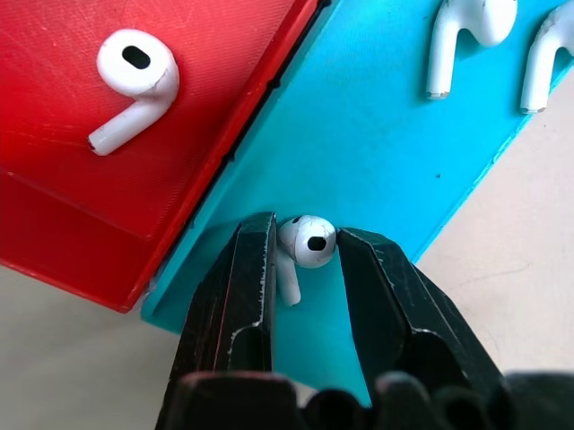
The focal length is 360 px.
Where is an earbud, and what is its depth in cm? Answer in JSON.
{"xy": [136, 64], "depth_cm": 7.6}
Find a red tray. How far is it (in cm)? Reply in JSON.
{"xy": [91, 223], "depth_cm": 9.2}
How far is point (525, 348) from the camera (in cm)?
14.2
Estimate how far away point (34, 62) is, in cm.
8.2
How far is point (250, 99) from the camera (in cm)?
6.6
